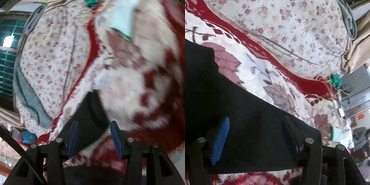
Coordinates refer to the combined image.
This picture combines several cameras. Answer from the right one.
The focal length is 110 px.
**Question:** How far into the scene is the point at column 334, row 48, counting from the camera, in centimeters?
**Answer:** 66.5 centimeters

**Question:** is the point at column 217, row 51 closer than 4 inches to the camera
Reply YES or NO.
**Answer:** NO

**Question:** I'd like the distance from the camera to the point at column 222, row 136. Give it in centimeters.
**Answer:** 8.5 centimeters

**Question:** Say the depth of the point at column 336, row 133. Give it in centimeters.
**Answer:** 47.8 centimeters

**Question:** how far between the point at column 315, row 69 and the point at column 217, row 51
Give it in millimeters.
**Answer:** 586 millimeters

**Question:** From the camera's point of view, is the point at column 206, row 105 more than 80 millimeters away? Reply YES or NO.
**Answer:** YES

